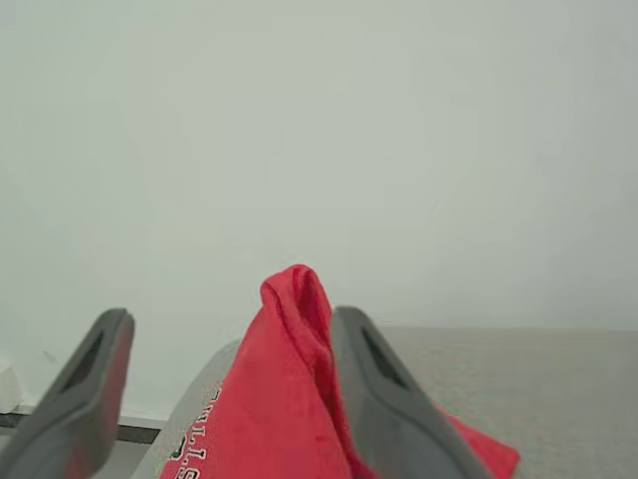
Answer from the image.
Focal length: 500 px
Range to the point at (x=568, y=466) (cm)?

31.6 centimeters.

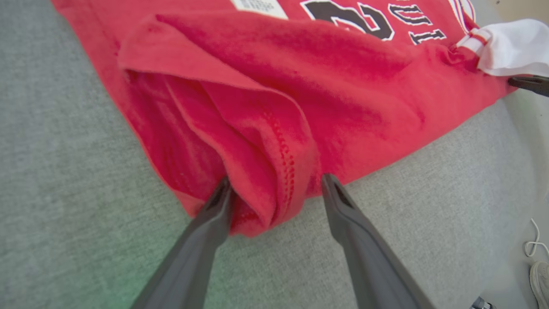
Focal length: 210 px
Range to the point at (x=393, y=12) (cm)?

18.3 centimeters.

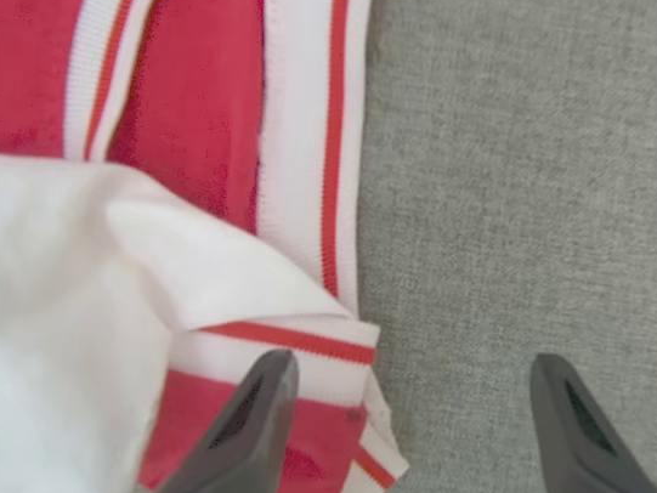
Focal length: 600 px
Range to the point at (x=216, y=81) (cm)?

13.9 centimeters.

